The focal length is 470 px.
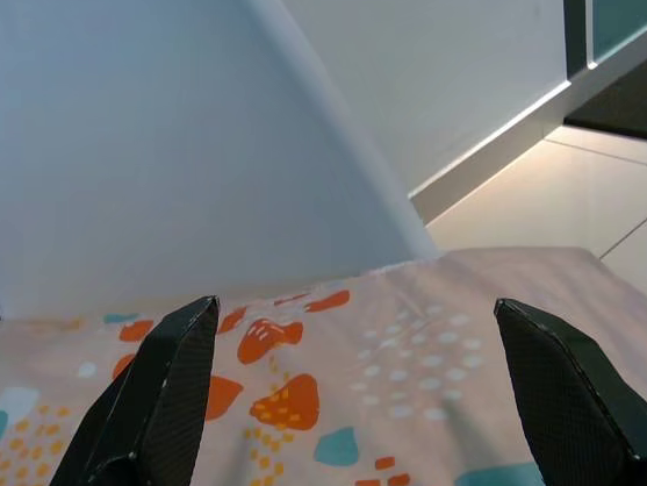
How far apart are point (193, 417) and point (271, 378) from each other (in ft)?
0.473

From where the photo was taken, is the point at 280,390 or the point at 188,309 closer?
the point at 188,309

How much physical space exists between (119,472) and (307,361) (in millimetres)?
173

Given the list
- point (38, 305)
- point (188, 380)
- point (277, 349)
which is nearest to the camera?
point (188, 380)

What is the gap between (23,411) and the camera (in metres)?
0.275

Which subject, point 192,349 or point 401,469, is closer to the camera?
point 192,349

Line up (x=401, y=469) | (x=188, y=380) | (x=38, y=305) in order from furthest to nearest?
(x=38, y=305) > (x=401, y=469) > (x=188, y=380)

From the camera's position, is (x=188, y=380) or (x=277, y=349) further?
(x=277, y=349)

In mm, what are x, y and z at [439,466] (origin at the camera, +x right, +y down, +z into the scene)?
(43, 82, 171)

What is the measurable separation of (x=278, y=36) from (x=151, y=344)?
33.6 centimetres

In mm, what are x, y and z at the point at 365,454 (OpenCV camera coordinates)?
(17, 84, 185)

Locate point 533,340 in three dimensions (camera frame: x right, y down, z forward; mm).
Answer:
(42, 19, 93)

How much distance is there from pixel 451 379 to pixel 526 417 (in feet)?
0.341

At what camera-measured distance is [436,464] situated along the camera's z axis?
17.3 centimetres

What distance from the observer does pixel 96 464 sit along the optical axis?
6.4 centimetres

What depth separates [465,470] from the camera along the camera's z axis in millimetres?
168

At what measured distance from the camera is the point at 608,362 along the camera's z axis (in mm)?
81

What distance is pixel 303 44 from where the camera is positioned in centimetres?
37.7

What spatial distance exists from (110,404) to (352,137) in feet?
1.132

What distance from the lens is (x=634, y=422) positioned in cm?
6.8

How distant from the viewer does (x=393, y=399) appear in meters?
0.204

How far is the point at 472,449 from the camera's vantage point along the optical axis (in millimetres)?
173

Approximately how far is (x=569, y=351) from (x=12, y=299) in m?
0.509
